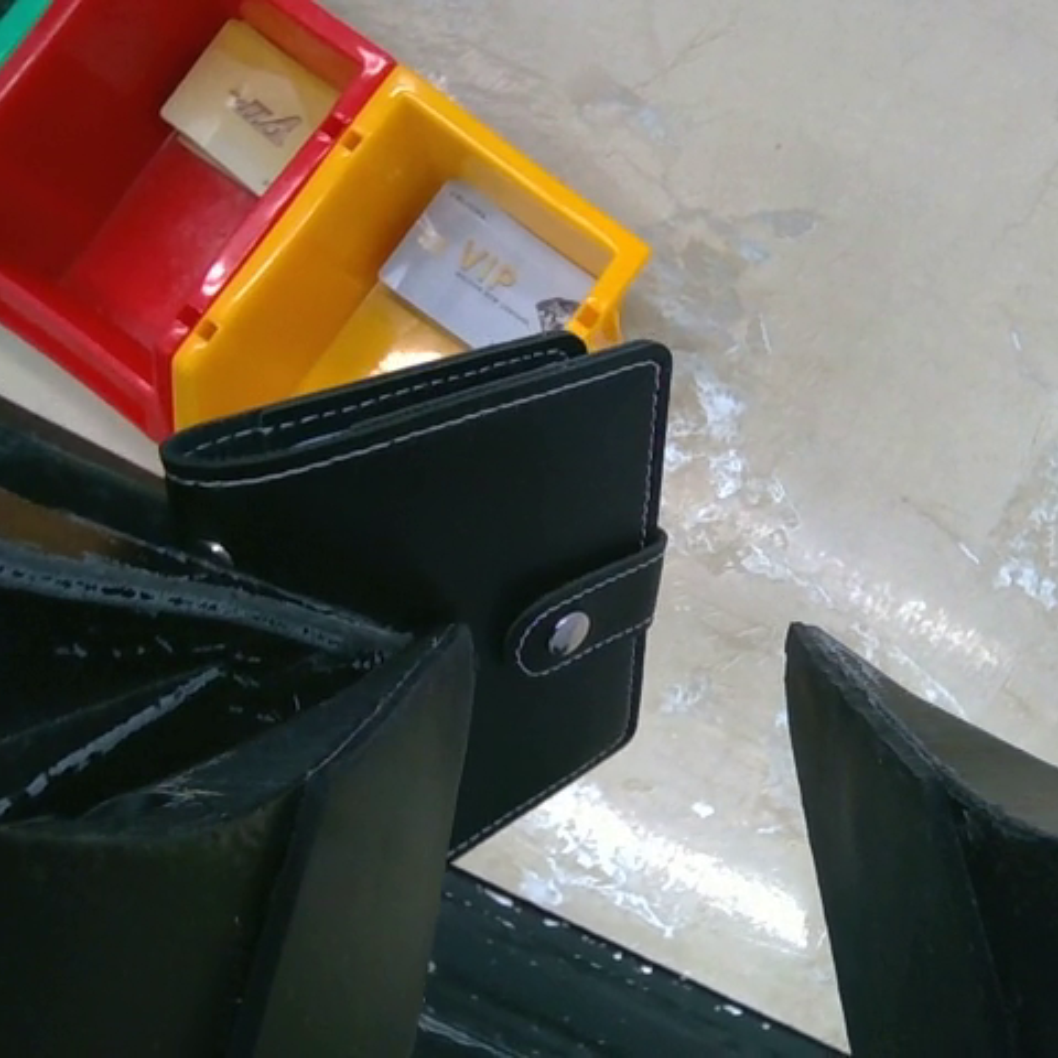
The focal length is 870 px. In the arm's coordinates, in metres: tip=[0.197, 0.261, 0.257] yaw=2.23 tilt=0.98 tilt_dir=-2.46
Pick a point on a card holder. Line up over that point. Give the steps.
Card holder: at (477, 490)
Going straight down, the gripper lands at: (633, 643)
Error right in the image ≈ -0.022 m
Error up in the image ≈ 0.025 m
Image right, in the arm's axes = (cos(yaw), sin(yaw)) = (cos(2.23), sin(2.23)) = (-0.612, 0.790)
Image up, in the arm's axes = (-sin(yaw), cos(yaw)) = (-0.790, -0.612)
Move = error right × image right + error up × image up = -0.022 × (-0.612, 0.790) + 0.025 × (-0.790, -0.612) = (-0.006, -0.033) m
New position = tip + move = (0.197, 0.261) + (-0.006, -0.033) = (0.191, 0.228) m
Distance to move = √((-0.006)² + (-0.033)²) = 0.034 m
Lined up before the move (within 0.02 m)? 0.034 ≥ 0.02, so no
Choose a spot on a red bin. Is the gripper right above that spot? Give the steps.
Red bin: at (95, 236)
Going straight down, the gripper lands at: (633, 643)
Error right in the image ≈ -0.254 m
Error up in the image ≈ 0.183 m
Image right, in the arm's axes = (cos(yaw), sin(yaw)) = (cos(2.23), sin(2.23)) = (-0.612, 0.790)
Image up, in the arm's axes = (-sin(yaw), cos(yaw)) = (-0.790, -0.612)
Move = error right × image right + error up × image up = -0.254 × (-0.612, 0.790) + 0.183 × (-0.790, -0.612) = (0.011, -0.313) m
New position = tip + move = (0.197, 0.261) + (0.011, -0.313) = (0.208, -0.052) m
Distance to move = √(0.011² + (-0.313)²) = 0.313 m
Lined up (within 0.02 m)? 0.313 ≥ 0.02, so no
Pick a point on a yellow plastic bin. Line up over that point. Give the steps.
Yellow plastic bin: at (300, 296)
Going straight down, the gripper lands at: (633, 643)
Error right in the image ≈ -0.138 m
Error up in the image ≈ 0.135 m
Image right, in the arm's axes = (cos(yaw), sin(yaw)) = (cos(2.23), sin(2.23)) = (-0.612, 0.790)
Image up, in the arm's axes = (-sin(yaw), cos(yaw)) = (-0.790, -0.612)
Move = error right × image right + error up × image up = -0.138 × (-0.612, 0.790) + 0.135 × (-0.790, -0.612) = (-0.022, -0.192) m
New position = tip + move = (0.197, 0.261) + (-0.022, -0.192) = (0.175, 0.069) m
Distance to move = √((-0.022)² + (-0.192)²) = 0.193 m
Lined up before the move (within 0.02 m)? 0.193 ≥ 0.02, so no
